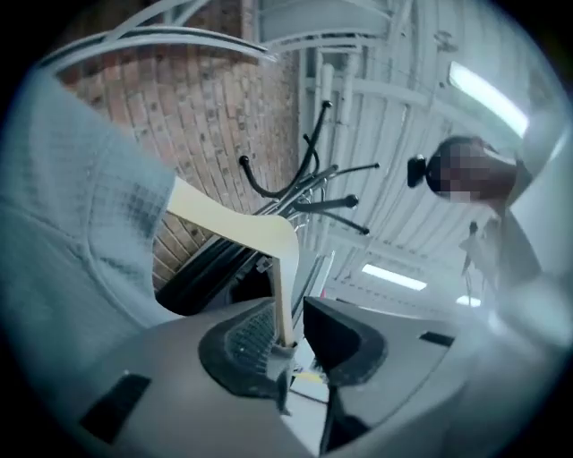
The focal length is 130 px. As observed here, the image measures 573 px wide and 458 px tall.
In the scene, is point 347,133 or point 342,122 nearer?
point 342,122

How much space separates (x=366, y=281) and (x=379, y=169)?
2.510 m

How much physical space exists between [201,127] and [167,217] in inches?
16.16

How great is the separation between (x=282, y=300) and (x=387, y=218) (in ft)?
6.546

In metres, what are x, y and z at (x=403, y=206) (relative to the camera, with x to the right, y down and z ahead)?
(1.446, -0.304, 1.389)

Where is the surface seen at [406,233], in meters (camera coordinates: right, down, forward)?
(1.693, 0.040, 1.571)

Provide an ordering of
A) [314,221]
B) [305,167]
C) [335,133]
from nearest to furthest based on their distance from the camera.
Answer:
[305,167], [335,133], [314,221]

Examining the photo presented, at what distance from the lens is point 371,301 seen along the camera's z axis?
2872mm

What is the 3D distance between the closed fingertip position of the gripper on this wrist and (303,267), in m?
0.399

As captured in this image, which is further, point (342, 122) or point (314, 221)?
point (314, 221)

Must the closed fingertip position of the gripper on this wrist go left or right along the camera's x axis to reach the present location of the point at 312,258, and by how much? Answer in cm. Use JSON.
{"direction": "right", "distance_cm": 8.9}

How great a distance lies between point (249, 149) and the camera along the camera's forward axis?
72.2 cm

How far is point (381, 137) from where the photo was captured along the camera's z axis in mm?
1062

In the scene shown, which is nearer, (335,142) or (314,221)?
(335,142)

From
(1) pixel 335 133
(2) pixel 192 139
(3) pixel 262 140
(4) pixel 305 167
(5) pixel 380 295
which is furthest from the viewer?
(5) pixel 380 295

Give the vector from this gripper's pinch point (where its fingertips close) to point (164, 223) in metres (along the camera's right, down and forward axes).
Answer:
(-0.522, -0.083, 0.334)

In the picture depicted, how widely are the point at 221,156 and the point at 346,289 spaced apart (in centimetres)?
366.6

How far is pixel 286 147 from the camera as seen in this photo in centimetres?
106.3

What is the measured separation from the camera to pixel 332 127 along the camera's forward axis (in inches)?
39.16

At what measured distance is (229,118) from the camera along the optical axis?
0.524 m

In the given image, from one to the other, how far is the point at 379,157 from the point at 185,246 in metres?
1.846

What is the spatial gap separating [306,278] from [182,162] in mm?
671

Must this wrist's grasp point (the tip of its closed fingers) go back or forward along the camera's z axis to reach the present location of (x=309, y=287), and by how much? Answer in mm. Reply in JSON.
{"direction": "forward", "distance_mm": 332}

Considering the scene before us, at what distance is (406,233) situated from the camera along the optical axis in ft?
5.180

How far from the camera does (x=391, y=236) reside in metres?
1.741

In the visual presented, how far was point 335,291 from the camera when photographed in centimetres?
315.1

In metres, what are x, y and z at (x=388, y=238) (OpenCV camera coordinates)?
(1.522, 0.125, 1.793)
